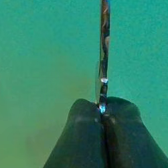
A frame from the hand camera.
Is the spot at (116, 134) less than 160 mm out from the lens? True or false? True.
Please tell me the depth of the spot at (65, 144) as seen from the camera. Approx. 69 mm.
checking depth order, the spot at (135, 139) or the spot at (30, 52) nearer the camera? The spot at (135, 139).
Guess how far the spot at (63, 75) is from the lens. Approx. 117 mm.
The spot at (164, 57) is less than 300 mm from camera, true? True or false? True.
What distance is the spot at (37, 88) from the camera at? Approx. 120 mm.
